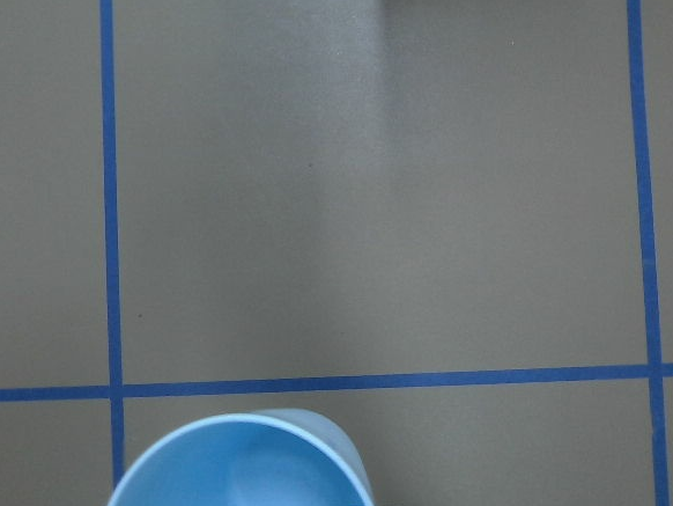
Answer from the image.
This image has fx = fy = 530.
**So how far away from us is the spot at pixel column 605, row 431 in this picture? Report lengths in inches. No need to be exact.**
about 15 in

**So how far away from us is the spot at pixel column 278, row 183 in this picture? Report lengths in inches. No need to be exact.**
about 16 in

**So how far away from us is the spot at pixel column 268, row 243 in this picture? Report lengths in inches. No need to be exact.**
about 16 in

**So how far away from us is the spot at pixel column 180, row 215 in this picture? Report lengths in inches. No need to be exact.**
about 16 in

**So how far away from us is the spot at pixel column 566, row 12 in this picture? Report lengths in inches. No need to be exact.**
about 16 in

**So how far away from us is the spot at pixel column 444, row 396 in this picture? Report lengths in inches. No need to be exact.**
about 16 in

